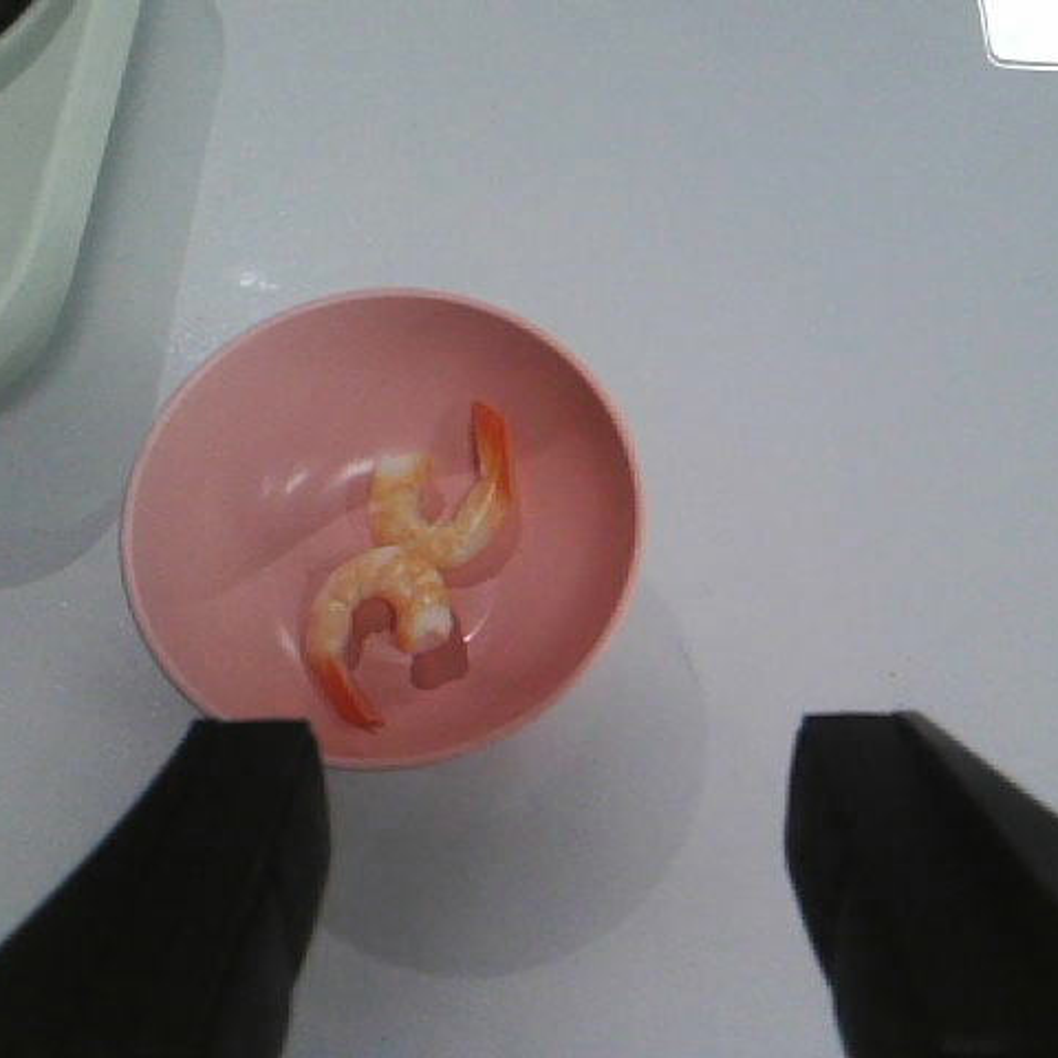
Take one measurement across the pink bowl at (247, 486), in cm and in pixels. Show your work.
Real span ≈ 13.2 cm
Edge pixels: (153, 432), (617, 618)
Span in the image = √((617 - 153)² + (618 - 432)²) = 500 px
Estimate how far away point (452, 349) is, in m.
0.32
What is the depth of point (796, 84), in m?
0.42
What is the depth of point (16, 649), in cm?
32.7
